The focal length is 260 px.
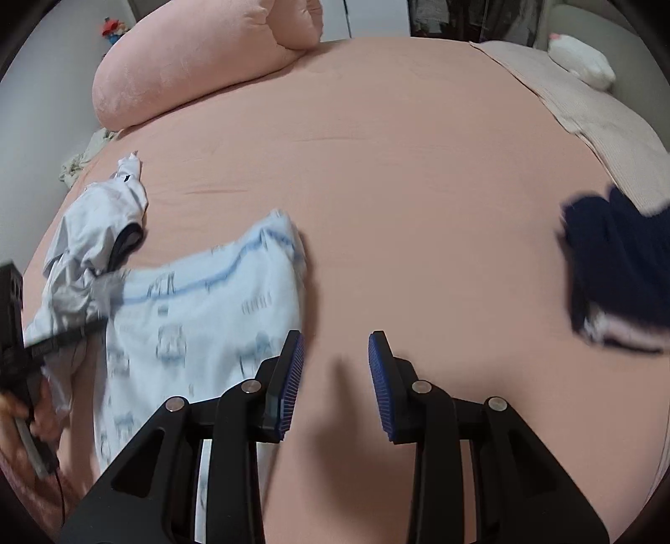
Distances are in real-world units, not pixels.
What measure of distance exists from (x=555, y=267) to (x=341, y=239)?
185 mm

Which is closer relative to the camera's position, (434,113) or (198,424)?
(198,424)

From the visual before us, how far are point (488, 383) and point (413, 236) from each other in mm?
122

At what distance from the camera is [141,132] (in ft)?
1.739

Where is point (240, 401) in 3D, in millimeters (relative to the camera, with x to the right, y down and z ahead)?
(-30, 39, 71)

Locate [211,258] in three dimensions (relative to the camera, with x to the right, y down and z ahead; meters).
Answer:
(-0.108, -0.017, 0.210)

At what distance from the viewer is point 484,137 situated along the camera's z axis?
0.801 feet

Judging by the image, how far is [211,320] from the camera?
182 mm

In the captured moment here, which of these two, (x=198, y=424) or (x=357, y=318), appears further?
(x=357, y=318)

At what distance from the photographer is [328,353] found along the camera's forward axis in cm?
16.3

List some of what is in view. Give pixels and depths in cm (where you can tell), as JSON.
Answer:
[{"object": "white plush toy", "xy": [582, 63]}, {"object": "pink pillow", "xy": [188, 71]}, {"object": "beige blanket", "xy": [586, 117]}, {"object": "printed garment", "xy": [200, 318], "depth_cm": 18.5}, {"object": "dark navy garment", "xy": [620, 272]}]

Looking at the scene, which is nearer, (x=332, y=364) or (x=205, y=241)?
(x=332, y=364)

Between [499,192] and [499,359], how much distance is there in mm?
157

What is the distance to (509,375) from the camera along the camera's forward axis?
0.131 metres

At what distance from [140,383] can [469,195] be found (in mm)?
340

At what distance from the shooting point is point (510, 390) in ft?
0.416

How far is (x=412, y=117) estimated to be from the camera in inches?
11.02

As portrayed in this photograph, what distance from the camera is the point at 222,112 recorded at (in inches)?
16.12
